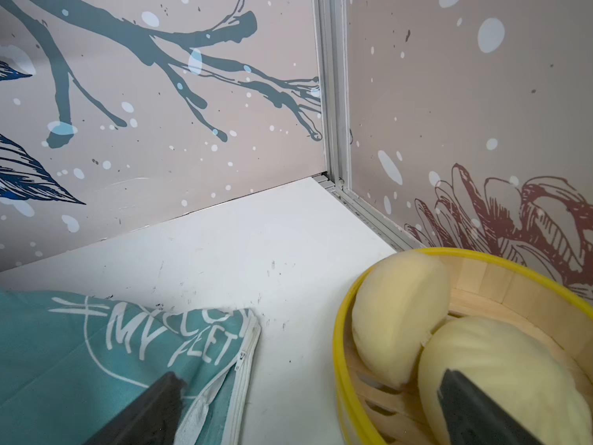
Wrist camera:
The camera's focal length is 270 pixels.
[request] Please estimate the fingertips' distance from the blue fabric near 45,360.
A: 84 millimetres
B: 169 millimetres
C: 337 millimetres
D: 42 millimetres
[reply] B: 169 millimetres
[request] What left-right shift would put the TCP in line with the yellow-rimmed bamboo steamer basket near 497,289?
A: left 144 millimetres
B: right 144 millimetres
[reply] B: right 144 millimetres
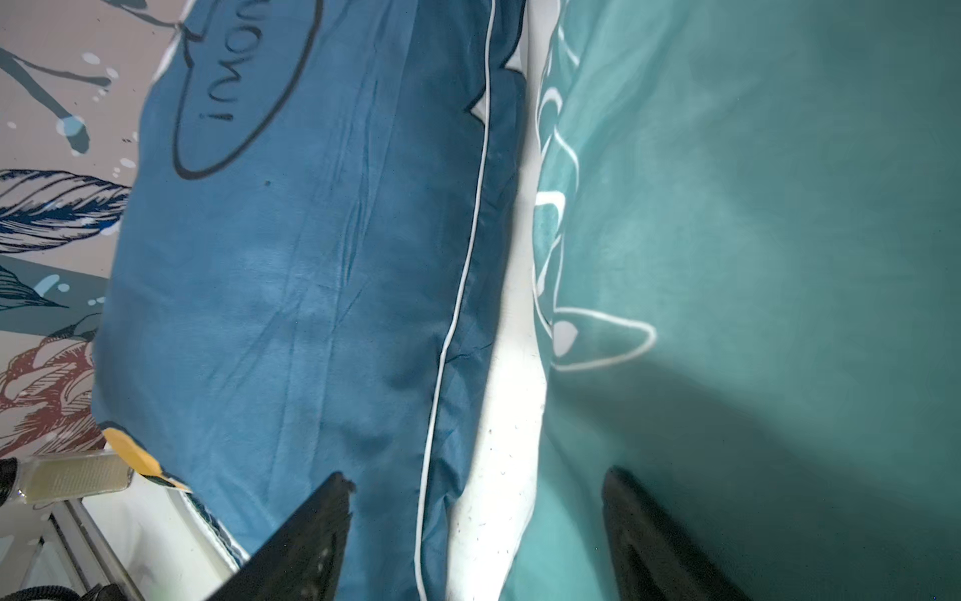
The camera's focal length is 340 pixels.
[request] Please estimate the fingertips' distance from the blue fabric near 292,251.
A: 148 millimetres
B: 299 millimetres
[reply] A: 148 millimetres
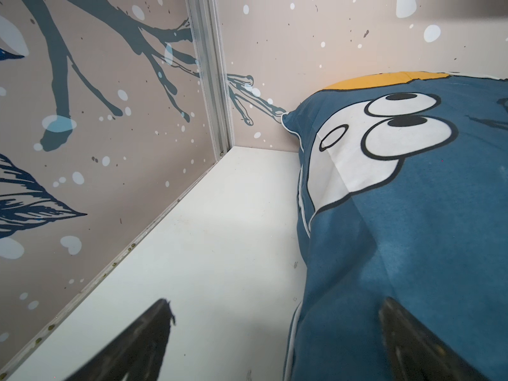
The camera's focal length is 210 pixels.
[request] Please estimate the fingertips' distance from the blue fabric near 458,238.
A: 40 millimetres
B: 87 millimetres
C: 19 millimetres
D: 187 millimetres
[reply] B: 87 millimetres
